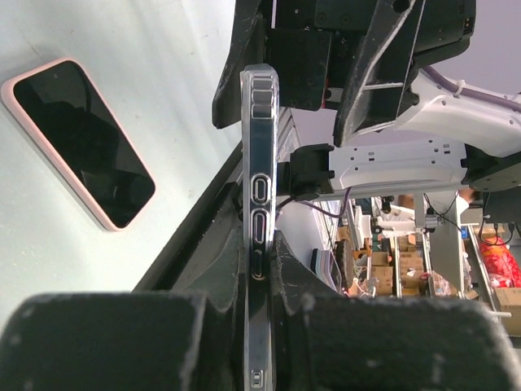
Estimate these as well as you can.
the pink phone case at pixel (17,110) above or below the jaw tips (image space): above
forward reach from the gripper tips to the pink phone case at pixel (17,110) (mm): 116
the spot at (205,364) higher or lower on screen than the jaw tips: lower
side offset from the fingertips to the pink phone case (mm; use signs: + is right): -178
